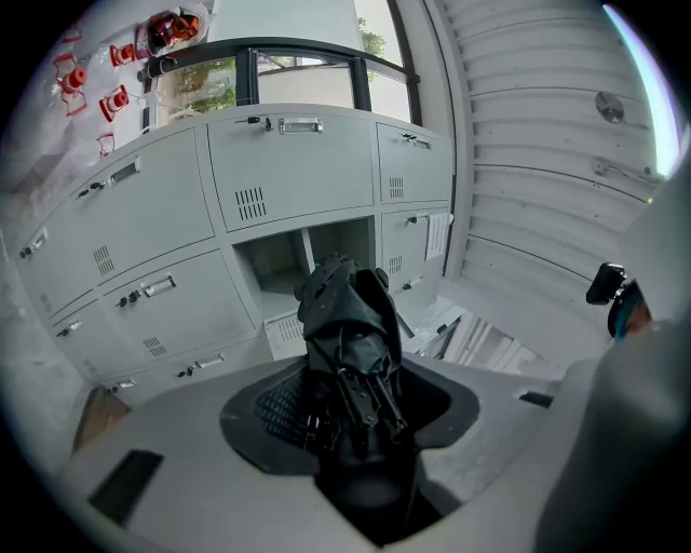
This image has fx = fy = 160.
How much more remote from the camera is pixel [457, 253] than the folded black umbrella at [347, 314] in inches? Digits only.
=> 57.6
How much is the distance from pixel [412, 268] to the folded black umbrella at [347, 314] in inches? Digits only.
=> 26.7
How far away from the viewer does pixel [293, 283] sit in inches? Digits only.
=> 27.1
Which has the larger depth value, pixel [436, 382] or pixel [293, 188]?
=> pixel [293, 188]
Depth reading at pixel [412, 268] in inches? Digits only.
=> 27.6
